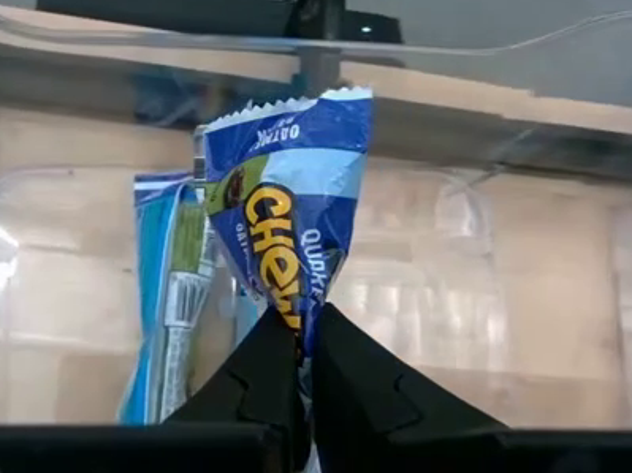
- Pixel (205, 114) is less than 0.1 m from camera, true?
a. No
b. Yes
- a
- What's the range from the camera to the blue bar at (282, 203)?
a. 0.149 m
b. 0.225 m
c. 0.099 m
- c
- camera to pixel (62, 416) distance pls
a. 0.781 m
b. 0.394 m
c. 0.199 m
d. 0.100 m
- c
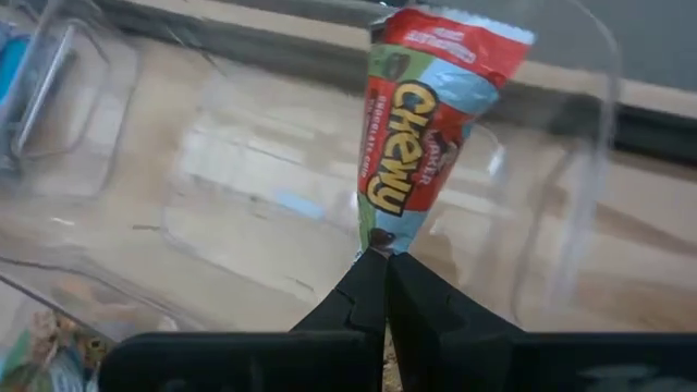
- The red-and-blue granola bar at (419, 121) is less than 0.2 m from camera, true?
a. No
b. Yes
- b
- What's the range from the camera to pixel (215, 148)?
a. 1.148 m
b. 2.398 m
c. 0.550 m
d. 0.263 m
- d
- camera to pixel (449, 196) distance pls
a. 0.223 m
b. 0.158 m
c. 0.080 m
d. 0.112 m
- a
